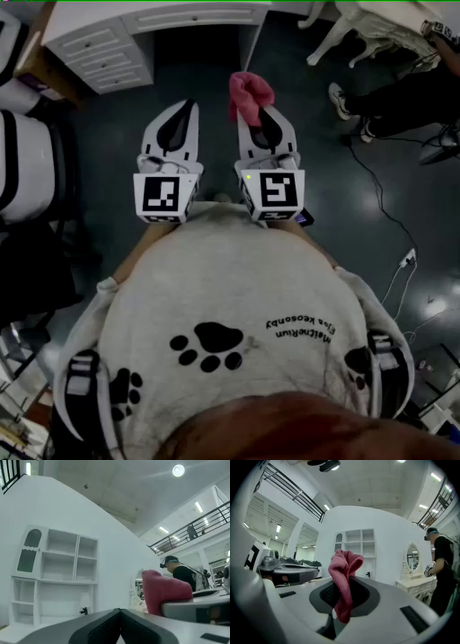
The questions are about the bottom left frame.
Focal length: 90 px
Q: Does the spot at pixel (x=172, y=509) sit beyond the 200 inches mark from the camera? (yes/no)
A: no
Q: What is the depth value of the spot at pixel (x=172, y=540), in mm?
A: Measured from the camera, the spot at pixel (x=172, y=540) is 3405 millimetres away.
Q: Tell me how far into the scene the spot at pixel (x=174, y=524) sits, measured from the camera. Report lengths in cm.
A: From where the picture was taken, the spot at pixel (x=174, y=524) is about 335.5 centimetres away.
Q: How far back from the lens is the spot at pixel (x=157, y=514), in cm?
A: The estimated depth of the spot at pixel (x=157, y=514) from the camera is 310.4 centimetres.
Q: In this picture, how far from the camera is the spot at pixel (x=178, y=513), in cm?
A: The z-distance from the camera to the spot at pixel (x=178, y=513) is 289.2 centimetres.
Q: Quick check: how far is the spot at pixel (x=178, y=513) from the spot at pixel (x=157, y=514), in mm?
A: The segment joining the spot at pixel (x=178, y=513) and the spot at pixel (x=157, y=514) has a length of 831 millimetres.
